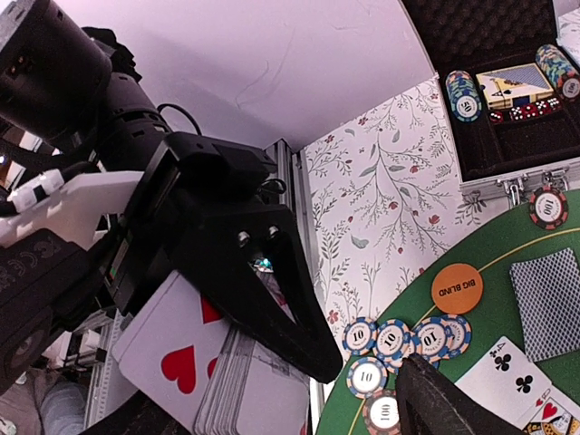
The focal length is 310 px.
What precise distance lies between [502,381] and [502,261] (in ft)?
0.35

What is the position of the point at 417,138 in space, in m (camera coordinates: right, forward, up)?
(0.168, 0.383, 0.104)

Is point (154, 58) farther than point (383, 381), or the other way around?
point (154, 58)

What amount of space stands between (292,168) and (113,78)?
388mm

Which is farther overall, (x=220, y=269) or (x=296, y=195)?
(x=296, y=195)

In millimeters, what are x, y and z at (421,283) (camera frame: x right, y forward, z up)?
(124, 273, -64)

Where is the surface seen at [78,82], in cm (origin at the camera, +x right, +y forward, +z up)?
(-9.3, 10.4, 5.9)

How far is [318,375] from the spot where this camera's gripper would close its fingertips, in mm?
15

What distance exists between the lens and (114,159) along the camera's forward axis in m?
0.13

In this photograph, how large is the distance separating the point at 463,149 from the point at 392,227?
12.1 cm

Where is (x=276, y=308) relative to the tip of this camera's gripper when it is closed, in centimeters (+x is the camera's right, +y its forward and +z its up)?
(-0.7, 1.0, 2.0)

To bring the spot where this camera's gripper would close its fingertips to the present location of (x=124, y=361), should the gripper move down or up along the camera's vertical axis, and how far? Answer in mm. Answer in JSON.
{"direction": "up", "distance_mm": 17}

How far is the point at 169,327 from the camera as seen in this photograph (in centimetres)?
8.0

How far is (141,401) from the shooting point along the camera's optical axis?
0.199 feet

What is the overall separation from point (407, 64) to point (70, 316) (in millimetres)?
567

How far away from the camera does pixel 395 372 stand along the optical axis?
0.766ft

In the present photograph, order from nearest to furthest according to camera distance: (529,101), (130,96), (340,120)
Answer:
(130,96) → (529,101) → (340,120)

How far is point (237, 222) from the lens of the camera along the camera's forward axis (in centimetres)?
10.8

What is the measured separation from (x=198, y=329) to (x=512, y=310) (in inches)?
9.65

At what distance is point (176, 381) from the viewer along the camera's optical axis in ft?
0.23

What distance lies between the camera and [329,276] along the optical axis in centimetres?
34.8

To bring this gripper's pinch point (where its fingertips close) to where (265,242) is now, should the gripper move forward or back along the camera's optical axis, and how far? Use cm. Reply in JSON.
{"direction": "forward", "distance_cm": 3.5}

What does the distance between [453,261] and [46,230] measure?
297mm

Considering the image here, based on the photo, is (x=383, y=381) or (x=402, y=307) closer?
(x=383, y=381)

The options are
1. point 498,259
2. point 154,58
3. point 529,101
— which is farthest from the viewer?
point 154,58

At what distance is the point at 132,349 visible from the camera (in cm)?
6.6

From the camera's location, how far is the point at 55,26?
0.08 meters
